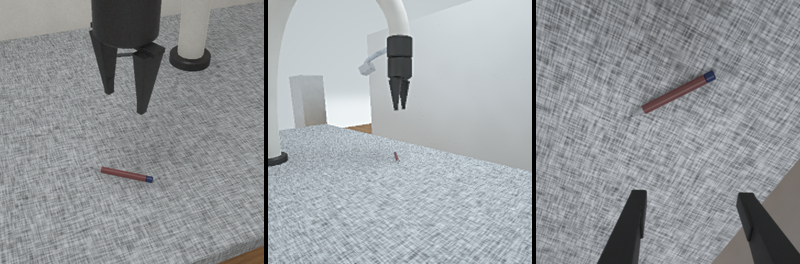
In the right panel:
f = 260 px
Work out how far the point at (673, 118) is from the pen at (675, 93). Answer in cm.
3.2 cm.
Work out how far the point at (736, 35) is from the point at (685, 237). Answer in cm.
25.9 cm.
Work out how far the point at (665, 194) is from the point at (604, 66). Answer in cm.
16.8 cm.
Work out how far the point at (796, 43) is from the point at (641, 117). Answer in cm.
16.3 cm.
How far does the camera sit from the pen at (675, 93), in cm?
25.1 cm.
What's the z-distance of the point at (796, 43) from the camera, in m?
0.236 m.
